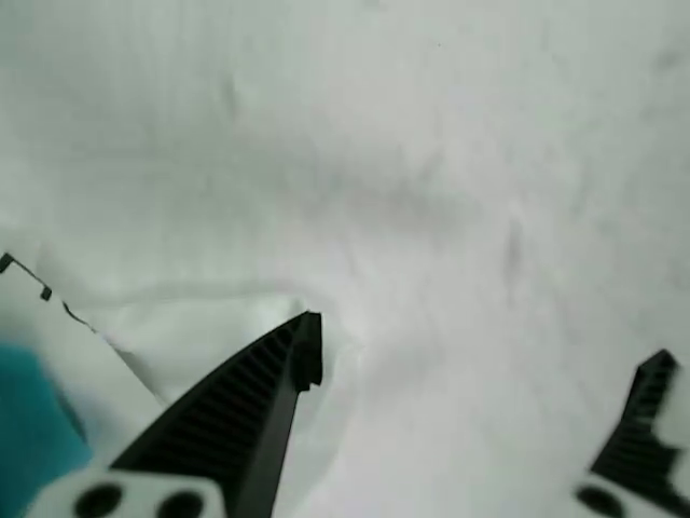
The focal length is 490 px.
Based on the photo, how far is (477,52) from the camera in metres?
0.144

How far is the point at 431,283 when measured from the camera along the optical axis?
162 mm

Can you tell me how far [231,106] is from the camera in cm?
14.9

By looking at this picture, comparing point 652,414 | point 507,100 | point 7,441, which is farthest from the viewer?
point 507,100

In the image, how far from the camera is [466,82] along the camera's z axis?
146mm

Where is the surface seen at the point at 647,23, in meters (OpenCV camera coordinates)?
(0.088, -0.069, 0.142)

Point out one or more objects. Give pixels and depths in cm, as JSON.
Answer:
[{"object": "teal shirt", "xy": [32, 433], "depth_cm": 12.3}, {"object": "bare white tabletop", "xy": [410, 162], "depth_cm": 15.2}]

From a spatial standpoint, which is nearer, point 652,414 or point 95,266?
point 652,414

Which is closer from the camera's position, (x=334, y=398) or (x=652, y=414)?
(x=652, y=414)

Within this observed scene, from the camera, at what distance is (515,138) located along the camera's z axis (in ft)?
0.492

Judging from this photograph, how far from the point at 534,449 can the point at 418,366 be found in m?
0.054

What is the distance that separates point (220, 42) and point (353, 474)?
0.504 feet

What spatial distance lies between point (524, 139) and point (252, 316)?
4.03 inches

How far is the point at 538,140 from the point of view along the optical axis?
0.493ft

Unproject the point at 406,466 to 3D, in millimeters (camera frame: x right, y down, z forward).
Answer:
(23, 77, 180)

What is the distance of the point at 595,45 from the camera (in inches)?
5.64

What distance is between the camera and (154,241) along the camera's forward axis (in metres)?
0.160

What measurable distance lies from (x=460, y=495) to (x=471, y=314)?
72 millimetres
